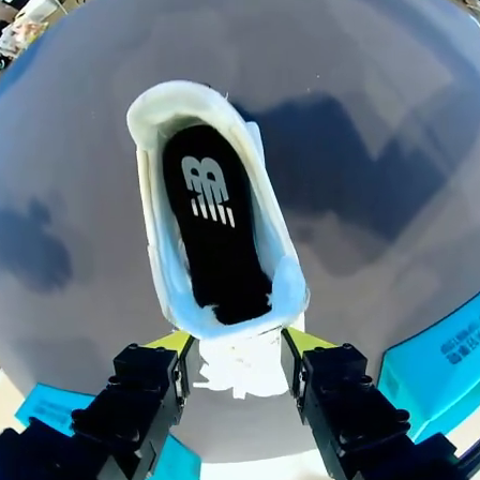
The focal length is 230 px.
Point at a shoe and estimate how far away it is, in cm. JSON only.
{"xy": [218, 248], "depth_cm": 17.5}
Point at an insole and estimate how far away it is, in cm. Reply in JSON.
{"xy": [206, 178], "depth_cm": 16.1}
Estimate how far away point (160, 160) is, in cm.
12.5
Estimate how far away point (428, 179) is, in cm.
19.6
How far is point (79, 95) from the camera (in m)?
0.169
